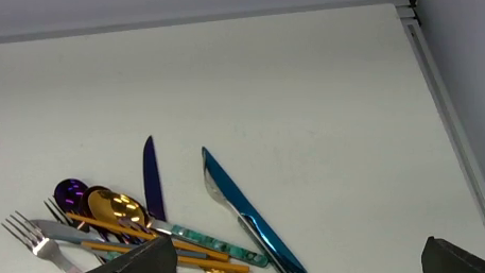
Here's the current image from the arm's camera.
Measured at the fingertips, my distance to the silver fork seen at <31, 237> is 45 centimetres.
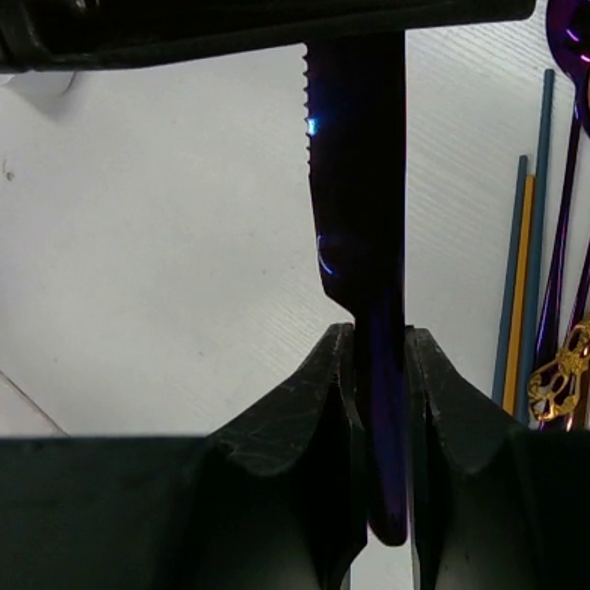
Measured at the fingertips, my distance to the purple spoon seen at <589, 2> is 21 centimetres.
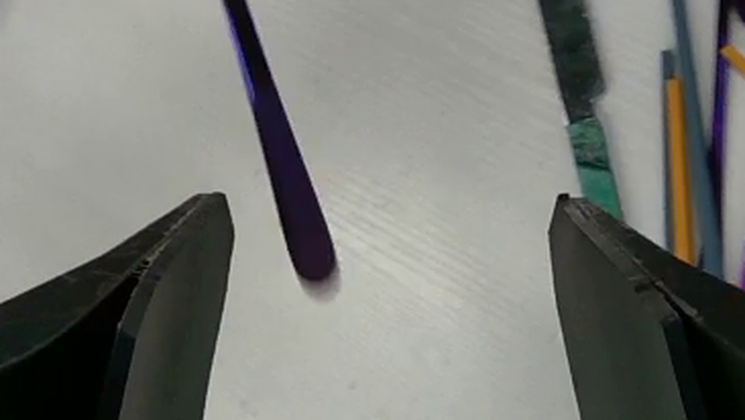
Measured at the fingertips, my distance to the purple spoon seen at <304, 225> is 21 centimetres.
